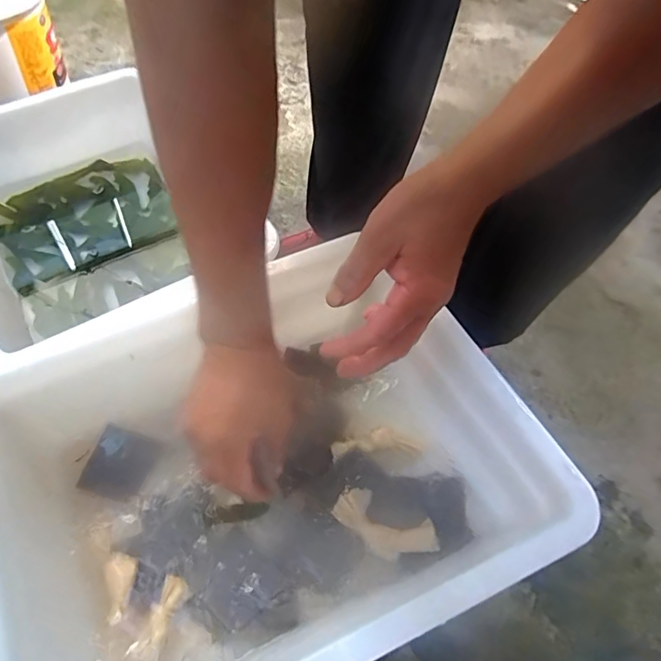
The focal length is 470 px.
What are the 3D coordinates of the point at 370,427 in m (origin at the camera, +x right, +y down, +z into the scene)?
(0.033, 0.086, 0.408)

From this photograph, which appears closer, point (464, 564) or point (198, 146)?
point (198, 146)

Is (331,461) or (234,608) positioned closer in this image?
(234,608)

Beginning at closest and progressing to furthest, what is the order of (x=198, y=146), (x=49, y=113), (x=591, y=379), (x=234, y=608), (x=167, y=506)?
(x=198, y=146) → (x=234, y=608) → (x=167, y=506) → (x=49, y=113) → (x=591, y=379)

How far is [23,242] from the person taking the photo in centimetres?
51.6

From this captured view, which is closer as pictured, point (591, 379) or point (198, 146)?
point (198, 146)

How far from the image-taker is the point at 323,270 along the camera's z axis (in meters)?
0.42

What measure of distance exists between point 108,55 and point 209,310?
1118 millimetres

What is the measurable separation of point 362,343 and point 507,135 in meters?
0.14

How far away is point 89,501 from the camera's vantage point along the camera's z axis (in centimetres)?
35.2

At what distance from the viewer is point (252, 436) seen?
0.29 m

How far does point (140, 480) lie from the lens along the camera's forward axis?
0.37 metres

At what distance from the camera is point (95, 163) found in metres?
0.61

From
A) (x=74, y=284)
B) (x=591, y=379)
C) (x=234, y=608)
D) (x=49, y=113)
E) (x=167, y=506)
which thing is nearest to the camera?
(x=234, y=608)

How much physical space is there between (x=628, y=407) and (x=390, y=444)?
0.44 m

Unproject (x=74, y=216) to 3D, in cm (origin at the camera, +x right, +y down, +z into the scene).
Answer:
(-31.4, -13.7, 55.0)

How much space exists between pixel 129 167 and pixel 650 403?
2.512ft

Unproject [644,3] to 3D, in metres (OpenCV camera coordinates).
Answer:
(0.145, -0.152, 0.263)

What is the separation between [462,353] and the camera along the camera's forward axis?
36.8cm

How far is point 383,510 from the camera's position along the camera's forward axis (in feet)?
1.20

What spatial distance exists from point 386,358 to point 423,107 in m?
0.40

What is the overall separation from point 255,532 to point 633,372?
0.61 metres

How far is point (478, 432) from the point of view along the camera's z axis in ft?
1.16
